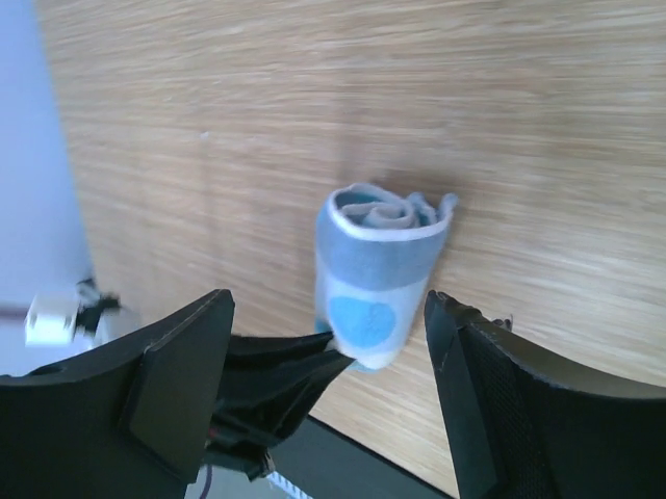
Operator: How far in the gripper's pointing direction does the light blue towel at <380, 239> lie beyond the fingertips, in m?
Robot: Around 0.057 metres forward.
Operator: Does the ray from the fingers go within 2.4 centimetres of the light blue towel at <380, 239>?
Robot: Nope.
